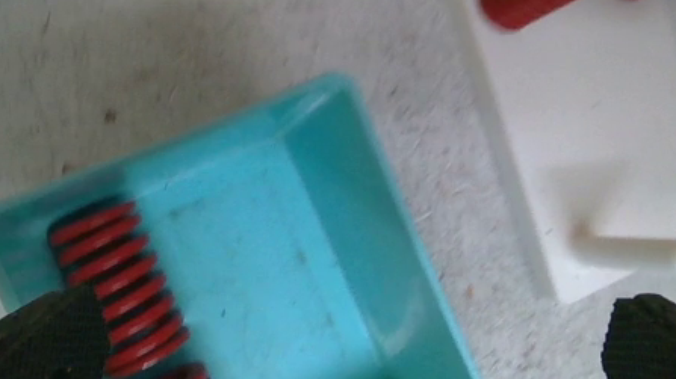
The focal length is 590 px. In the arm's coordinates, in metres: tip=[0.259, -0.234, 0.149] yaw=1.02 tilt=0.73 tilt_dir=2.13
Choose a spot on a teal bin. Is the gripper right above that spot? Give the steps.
Teal bin: pixel (279, 225)
Going straight down, the gripper lands at: (231, 275)
Offset right in the image: about 0.018 m
Offset up in the image: about 0.019 m
Image right, in the arm's axes = (cos(yaw), sin(yaw)) = (cos(1.02), sin(1.02)) = (0.523, 0.852)
Image up, in the arm's axes = (-sin(yaw), cos(yaw)) = (-0.852, 0.523)
Move = offset right * image right + offset up * image up = 0.018 * (0.523, 0.852) + 0.019 * (-0.852, 0.523) = (-0.007, 0.025) m
New position = tip + move = (0.259, -0.234) + (-0.007, 0.025) = (0.252, -0.209) m
Distance to move = sqrt((-0.007)^2 + 0.025^2) = 0.026 m
Lined up (within 0.02 m)? 0.026 >= 0.02, so no
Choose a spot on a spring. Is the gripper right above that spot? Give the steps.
Spring: pixel (100, 248)
Going straight down, the gripper lands at: (231, 275)
Offset right in the image: about -0.047 m
Offset up in the image: about 0.011 m
Image right, in the arm's axes = (cos(yaw), sin(yaw)) = (cos(1.02), sin(1.02)) = (0.523, 0.852)
Image up, in the arm's axes = (-sin(yaw), cos(yaw)) = (-0.852, 0.523)
Move = offset right * image right + offset up * image up = -0.047 * (0.523, 0.852) + 0.011 * (-0.852, 0.523) = (-0.034, -0.034) m
New position = tip + move = (0.259, -0.234) + (-0.034, -0.034) = (0.225, -0.268) m
Distance to move = sqrt((-0.034)^2 + (-0.034)^2) = 0.048 m
Lined up (within 0.02 m)? 0.048 >= 0.02, so no
